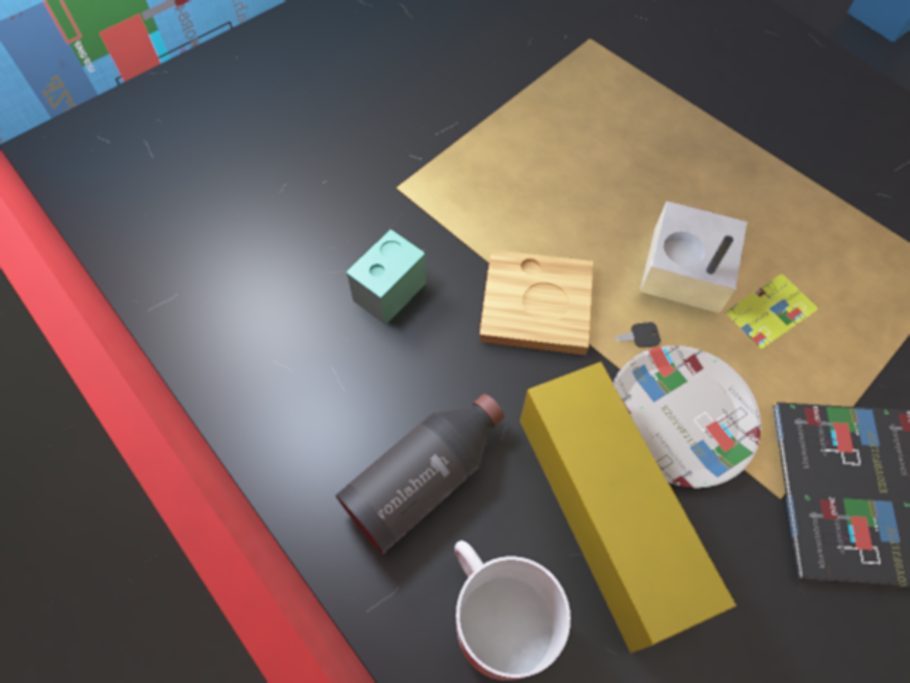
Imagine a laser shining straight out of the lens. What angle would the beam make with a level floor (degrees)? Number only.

63

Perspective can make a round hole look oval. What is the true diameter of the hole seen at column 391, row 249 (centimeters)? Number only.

2

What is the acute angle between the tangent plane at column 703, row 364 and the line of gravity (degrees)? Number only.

64

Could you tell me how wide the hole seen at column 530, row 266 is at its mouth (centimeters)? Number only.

2

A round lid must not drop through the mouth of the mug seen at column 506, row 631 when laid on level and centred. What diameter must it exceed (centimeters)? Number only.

8

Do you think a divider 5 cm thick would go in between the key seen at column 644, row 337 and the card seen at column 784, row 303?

yep

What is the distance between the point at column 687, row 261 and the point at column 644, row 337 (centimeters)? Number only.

9

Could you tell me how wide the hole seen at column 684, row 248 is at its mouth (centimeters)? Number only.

4

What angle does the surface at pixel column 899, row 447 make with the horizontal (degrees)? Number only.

0

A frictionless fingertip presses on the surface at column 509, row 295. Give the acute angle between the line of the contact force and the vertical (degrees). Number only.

0

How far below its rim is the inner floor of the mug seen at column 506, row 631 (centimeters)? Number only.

8

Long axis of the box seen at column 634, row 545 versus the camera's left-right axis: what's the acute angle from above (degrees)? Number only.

68

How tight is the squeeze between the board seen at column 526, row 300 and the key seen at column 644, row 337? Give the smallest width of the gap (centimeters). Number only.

3

